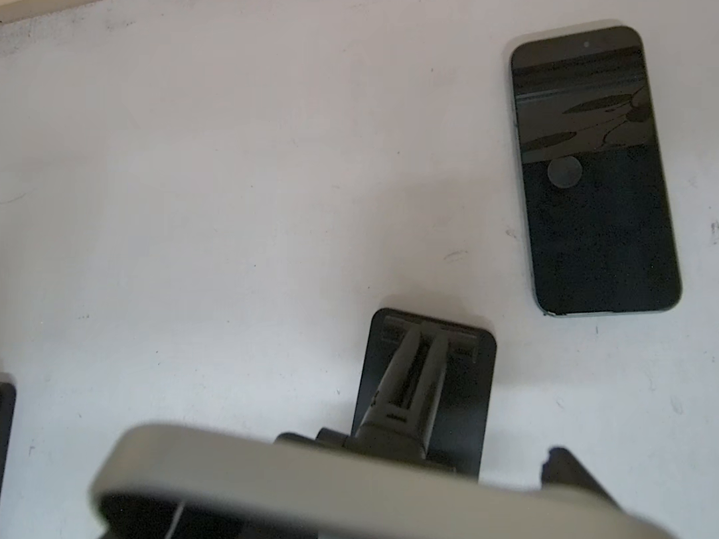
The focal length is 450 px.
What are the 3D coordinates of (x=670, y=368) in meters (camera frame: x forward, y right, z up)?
(0.227, 0.157, -0.046)

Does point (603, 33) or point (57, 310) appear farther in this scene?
point (57, 310)

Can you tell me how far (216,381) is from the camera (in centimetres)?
28.7

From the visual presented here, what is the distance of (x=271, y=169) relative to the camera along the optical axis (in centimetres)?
29.1

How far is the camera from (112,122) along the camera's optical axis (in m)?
0.327

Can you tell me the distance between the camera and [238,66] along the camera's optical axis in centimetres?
30.6

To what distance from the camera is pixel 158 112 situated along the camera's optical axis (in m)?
0.318

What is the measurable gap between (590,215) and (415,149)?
104 millimetres

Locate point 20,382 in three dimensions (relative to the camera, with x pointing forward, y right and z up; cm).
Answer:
(32.3, -23.3, -7.0)

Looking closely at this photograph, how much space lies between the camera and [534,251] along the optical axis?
0.241m

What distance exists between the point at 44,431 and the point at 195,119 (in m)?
0.219

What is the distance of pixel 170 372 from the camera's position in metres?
0.295

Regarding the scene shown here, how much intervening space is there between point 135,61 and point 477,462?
34.2cm

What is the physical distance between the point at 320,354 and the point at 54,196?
232mm

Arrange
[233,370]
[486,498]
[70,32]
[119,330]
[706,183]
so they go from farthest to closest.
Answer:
[70,32] → [119,330] → [233,370] → [706,183] → [486,498]

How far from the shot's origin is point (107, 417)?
30.4cm

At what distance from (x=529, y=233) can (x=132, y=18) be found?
328mm

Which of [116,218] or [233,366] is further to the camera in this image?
[116,218]

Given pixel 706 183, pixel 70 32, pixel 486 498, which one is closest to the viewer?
pixel 486 498

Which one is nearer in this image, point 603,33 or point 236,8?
point 603,33

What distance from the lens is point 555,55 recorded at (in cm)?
24.6

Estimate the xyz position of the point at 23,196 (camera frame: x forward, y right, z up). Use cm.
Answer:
(34.0, -25.3, 5.3)

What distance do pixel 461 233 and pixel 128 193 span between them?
0.233 meters
